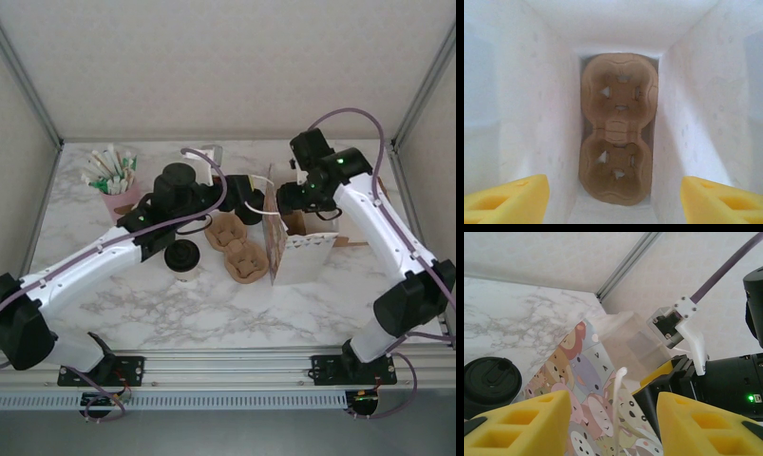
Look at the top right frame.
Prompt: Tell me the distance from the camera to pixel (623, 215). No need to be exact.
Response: about 249 mm

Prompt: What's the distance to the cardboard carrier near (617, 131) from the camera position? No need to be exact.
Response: about 258 mm

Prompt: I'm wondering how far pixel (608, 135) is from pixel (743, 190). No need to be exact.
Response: about 199 mm

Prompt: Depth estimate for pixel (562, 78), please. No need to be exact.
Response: about 187 mm

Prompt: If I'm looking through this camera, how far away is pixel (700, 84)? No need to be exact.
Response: about 136 mm

